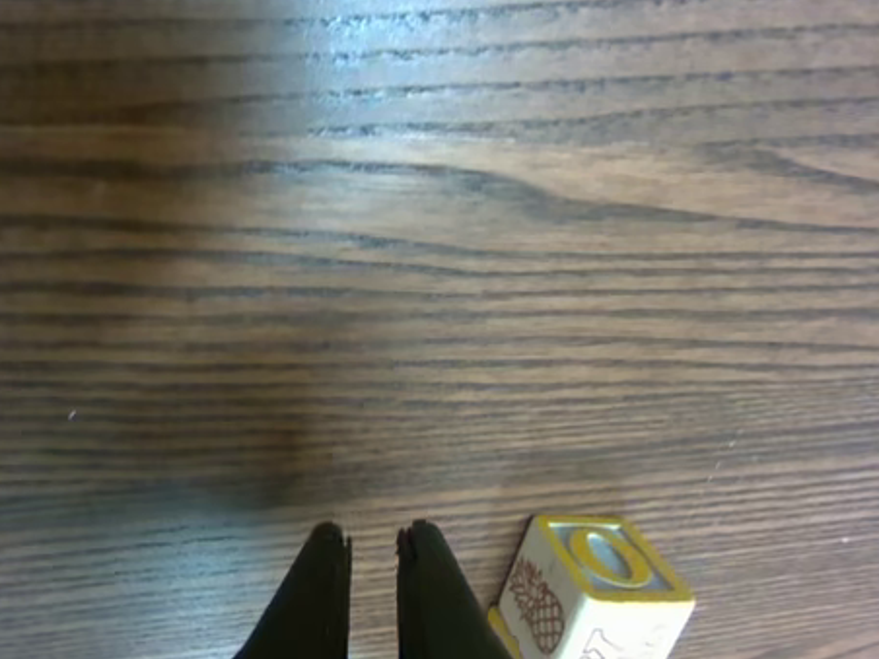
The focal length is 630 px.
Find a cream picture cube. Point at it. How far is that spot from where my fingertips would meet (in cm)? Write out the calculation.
Where the fingertips would meet: pixel (360, 558), depth: about 9.5 cm
Cream picture cube: pixel (594, 603), depth: about 13.7 cm
Ahead = object depth - fingertip depth = 13.7 - 9.5 = 4.2 cm
Right of the fingertips: about 5.1 cm
Down from the fingertips: about 2.5 cm
Total distance = sqrt(ahead^2 + right^2 + down^2) = sqrt(4.2^2 + 5.1^2 + 2.5^2) = 7.1 cm
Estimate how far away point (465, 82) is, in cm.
11.5
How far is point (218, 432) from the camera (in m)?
0.133
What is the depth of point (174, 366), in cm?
12.5
